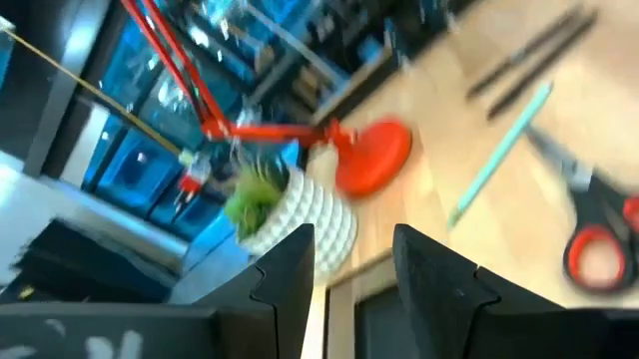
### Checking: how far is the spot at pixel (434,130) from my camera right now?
Looks like 46.9 centimetres.

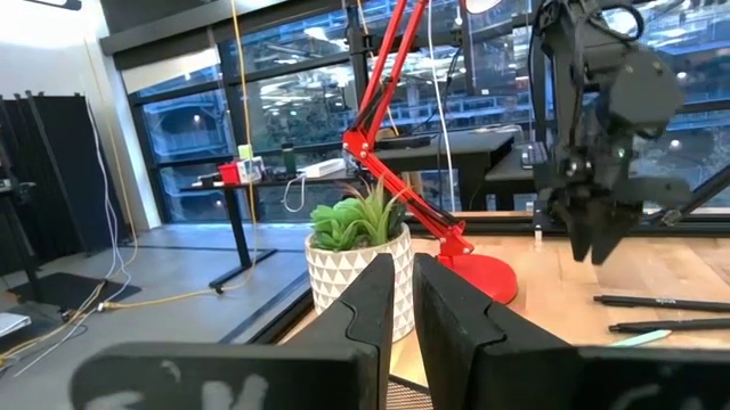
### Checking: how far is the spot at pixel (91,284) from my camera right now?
Looks like 302.4 centimetres.

